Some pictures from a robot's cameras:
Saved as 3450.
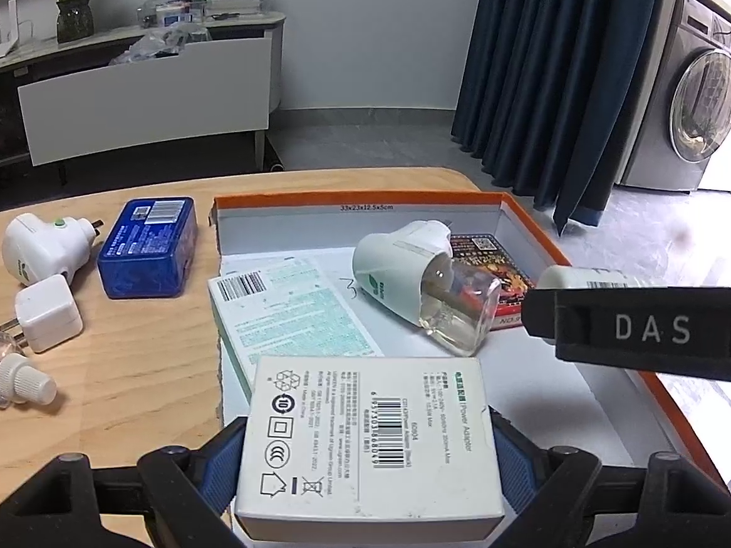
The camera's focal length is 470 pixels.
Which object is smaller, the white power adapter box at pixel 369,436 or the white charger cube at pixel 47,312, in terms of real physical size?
the white charger cube
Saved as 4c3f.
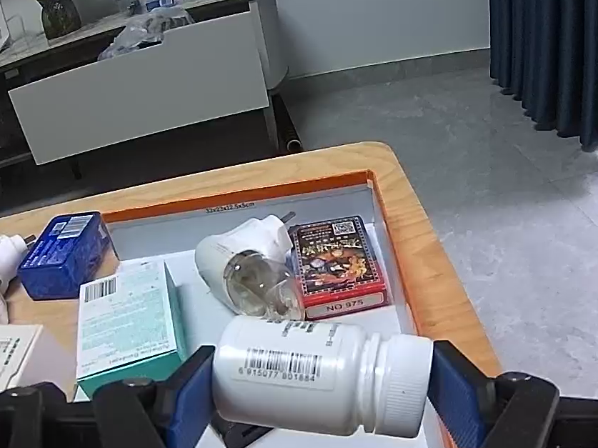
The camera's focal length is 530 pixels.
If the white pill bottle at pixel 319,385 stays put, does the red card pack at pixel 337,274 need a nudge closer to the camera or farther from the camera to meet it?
closer
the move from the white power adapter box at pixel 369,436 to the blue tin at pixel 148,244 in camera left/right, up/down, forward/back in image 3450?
left: 14.6 centimetres, up: 8.3 centimetres and forward: 15.2 centimetres
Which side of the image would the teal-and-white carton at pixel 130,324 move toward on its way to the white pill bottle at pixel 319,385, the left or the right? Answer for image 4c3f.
right
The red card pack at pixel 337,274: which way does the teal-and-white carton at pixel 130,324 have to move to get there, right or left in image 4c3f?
right
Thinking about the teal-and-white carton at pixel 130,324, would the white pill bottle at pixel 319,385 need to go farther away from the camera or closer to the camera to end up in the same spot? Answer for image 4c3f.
farther
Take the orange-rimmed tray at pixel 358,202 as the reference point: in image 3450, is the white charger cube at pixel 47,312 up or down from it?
down
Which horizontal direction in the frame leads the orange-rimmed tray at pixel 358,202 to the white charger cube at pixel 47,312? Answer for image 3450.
left
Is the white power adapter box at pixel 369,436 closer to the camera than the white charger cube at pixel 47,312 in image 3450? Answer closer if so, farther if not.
closer
